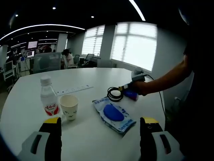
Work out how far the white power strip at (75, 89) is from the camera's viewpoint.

~43 cm

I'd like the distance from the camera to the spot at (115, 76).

~78 cm

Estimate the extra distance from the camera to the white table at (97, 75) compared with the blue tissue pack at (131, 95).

~30 cm

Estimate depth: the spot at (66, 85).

~46 cm

